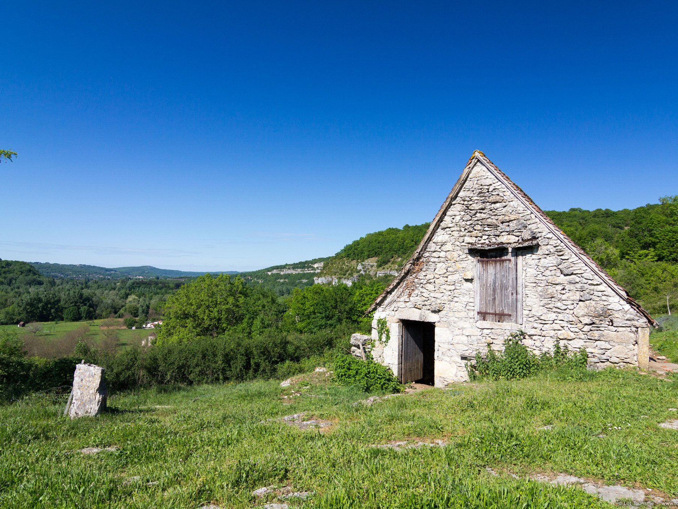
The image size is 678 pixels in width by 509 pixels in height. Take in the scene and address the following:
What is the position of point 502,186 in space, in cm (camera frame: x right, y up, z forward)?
(470, 195, 968)

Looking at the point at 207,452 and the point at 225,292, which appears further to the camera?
the point at 225,292

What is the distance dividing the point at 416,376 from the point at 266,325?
88.8 ft

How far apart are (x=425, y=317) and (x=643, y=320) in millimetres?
5204

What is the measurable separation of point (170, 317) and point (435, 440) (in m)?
33.6

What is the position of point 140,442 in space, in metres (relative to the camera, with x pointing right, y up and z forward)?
(-2.93, -2.78, 4.91)

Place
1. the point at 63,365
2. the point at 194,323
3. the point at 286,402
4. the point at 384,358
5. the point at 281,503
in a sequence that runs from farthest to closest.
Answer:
the point at 194,323 → the point at 63,365 → the point at 384,358 → the point at 286,402 → the point at 281,503

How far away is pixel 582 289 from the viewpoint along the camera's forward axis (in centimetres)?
855

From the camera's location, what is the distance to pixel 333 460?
4051 mm

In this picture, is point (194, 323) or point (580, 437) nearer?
point (580, 437)

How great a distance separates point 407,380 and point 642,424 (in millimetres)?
7019

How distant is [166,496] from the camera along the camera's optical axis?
330 centimetres

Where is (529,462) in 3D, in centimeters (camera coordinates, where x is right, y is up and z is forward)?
(220, -241, 389)

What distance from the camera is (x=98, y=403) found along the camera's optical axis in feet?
22.3

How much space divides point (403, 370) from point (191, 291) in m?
28.8

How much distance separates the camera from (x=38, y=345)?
80.4 feet

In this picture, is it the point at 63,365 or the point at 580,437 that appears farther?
the point at 63,365

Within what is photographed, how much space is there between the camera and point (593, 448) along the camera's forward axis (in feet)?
13.2

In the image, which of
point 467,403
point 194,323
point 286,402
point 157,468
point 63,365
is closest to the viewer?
point 157,468

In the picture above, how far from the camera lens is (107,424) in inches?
237

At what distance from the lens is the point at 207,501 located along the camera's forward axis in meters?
3.31

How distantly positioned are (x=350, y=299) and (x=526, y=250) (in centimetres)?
3540

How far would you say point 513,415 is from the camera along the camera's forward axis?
544 centimetres
